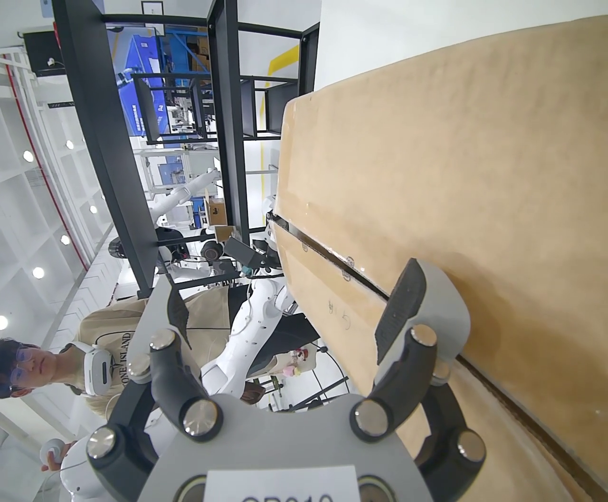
How far do you reckon the point at (546, 193) is from the point at (254, 49)? Give it in mm.
2988 millimeters

How much more remote from the camera is the point at (84, 257) than the point at (116, 368)? Give it in mm.
3661 millimeters

Say whether the point at (546, 193) is located less than 40 millimeters from the camera that shot this.
No

Estimate the distance between the camera and the point at (257, 59). Give it in mm.
2211 millimeters

For this image, is the camera closer to the point at (464, 59) or not, when compared with the point at (254, 49)?
Yes

How far does the camera sit from the point at (480, 419)? Give it in mm.
84 millimeters

How much distance lies between the point at (84, 257) and the point at (480, 419), point to point? Give it in mm.
6153 millimeters

